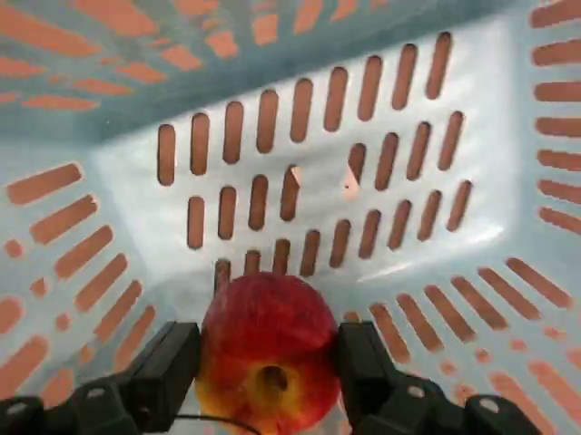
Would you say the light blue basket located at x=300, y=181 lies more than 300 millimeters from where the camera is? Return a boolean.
False
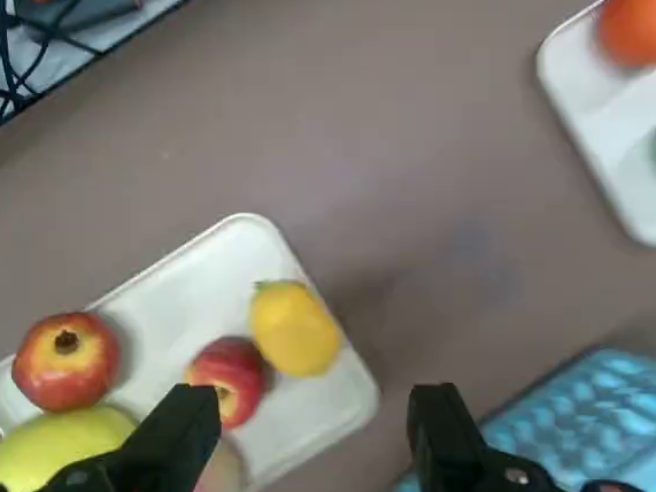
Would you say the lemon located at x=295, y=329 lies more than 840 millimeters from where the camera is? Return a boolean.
False
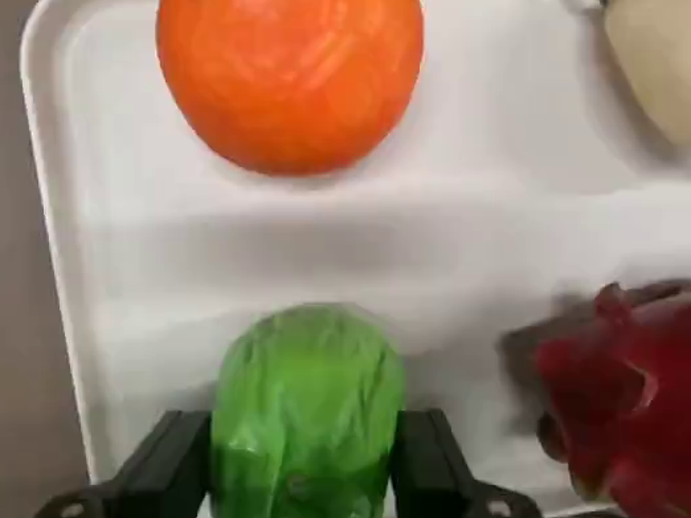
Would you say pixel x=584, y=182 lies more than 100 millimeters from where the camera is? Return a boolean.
True
